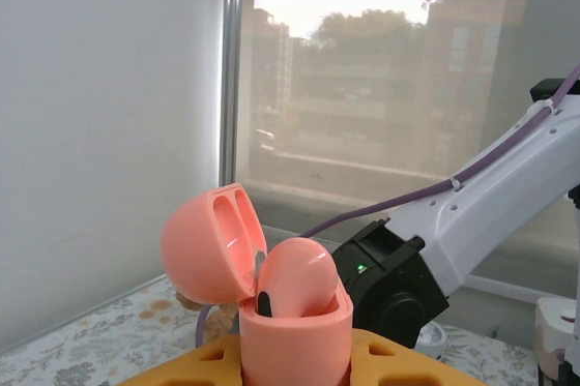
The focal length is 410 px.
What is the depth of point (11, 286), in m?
0.665
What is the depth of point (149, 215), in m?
0.888
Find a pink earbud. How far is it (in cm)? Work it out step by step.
Location: (297, 276)
Endpoints: (259, 277), (338, 277)
Apparent span = 338 − 259 = 79 px
True span ≈ 1.5 cm
Distance from the camera = focal length × true span / apparent span = 410 × 1.5 / 79 = 7.8 cm
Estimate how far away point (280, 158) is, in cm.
101.1
